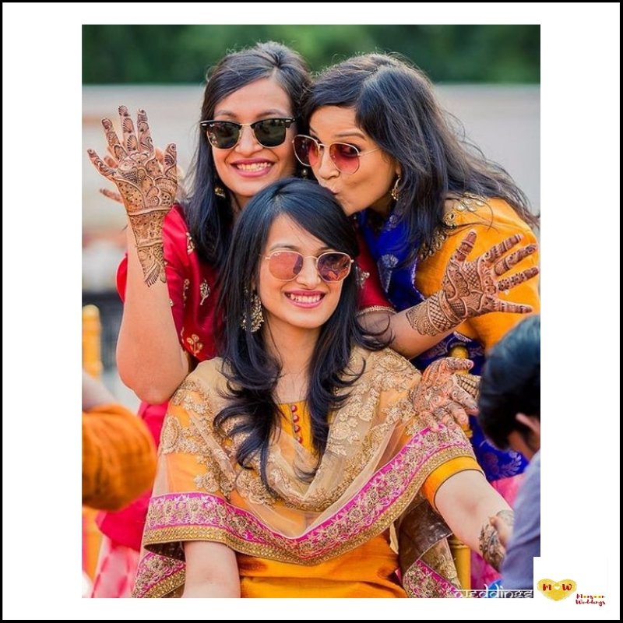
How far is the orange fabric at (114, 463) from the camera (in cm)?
348.2
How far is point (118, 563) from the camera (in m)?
4.016
